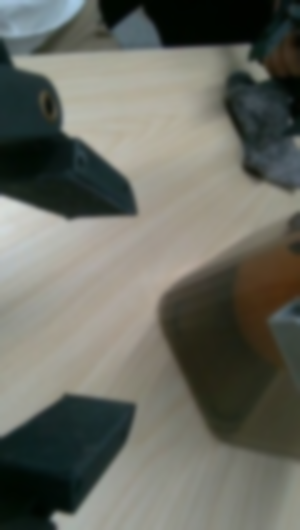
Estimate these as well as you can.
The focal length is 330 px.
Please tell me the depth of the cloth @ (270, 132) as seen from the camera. 0.397 meters
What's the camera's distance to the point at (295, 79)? 0.411 meters
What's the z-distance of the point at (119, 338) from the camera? 0.203 meters
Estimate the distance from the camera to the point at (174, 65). 0.358 meters
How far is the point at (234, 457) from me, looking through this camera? 0.242 meters
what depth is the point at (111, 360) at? 0.195 meters
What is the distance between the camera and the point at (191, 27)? 1.251 meters
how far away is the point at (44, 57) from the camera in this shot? 0.231 meters
